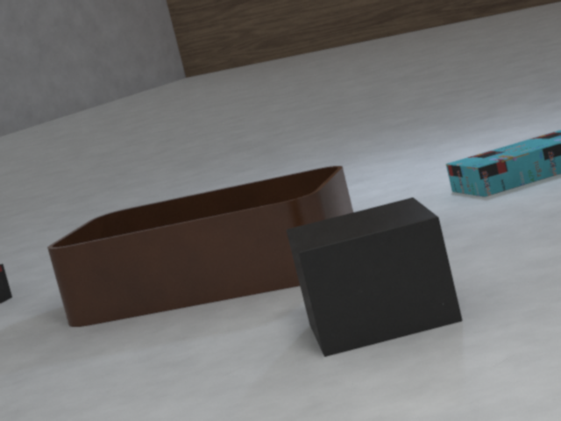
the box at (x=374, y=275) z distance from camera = 3.9 feet
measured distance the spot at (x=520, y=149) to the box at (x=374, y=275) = 2.1 feet
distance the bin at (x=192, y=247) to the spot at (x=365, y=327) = 1.2 feet
